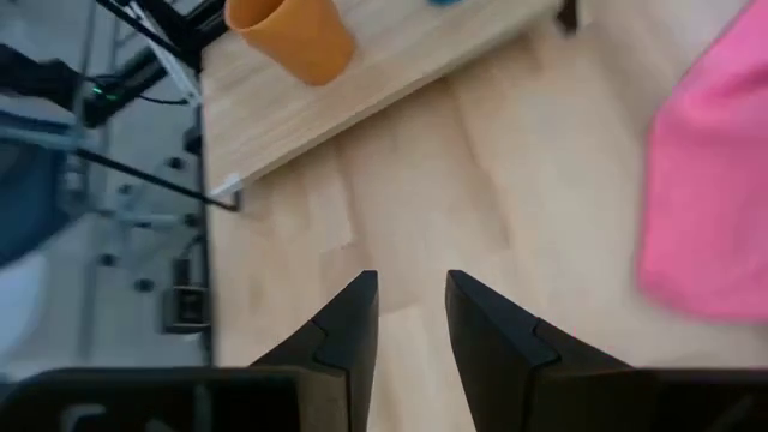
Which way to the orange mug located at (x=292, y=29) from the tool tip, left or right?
Left, as far as I can tell.
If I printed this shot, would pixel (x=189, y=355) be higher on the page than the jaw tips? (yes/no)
No.
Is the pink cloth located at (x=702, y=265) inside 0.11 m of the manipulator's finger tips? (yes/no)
No
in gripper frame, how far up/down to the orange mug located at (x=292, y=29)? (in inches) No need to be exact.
Move the gripper 4 in up.
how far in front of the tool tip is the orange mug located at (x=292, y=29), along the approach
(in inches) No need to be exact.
10 in in the pointing direction.
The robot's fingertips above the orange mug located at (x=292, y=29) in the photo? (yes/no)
No.
